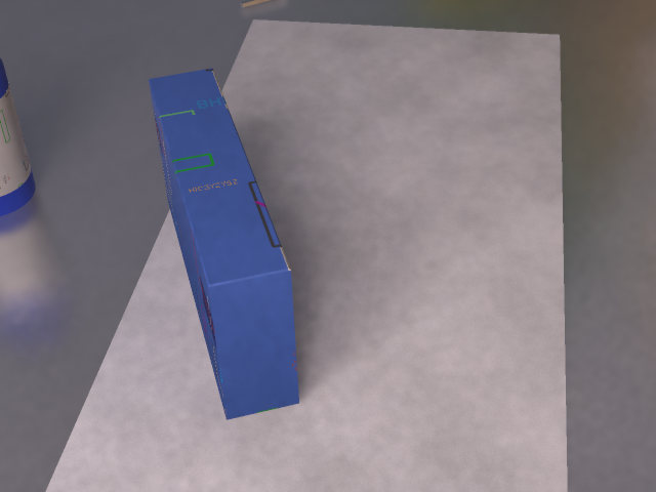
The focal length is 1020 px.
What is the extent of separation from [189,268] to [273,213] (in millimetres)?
90

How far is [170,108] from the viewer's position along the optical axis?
1.856 feet

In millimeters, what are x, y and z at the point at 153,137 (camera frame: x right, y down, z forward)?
(-123, -76, 712)

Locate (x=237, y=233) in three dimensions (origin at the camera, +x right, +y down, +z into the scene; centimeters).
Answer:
(-4.3, -0.6, 48.2)

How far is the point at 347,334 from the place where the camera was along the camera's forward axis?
56.1 cm

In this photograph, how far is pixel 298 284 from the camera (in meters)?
0.592

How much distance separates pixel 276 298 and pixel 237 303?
18 mm

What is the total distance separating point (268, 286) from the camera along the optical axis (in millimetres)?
465

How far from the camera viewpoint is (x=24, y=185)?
0.652m

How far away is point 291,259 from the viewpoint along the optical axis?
0.609 metres

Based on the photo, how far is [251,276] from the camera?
45.9cm

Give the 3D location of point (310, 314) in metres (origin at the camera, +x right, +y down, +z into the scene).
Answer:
(-0.010, 0.038, 0.573)

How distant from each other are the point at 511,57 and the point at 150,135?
0.918 feet

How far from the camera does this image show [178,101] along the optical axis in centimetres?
57.0

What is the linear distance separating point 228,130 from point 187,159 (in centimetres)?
3.2

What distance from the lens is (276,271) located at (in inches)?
18.16
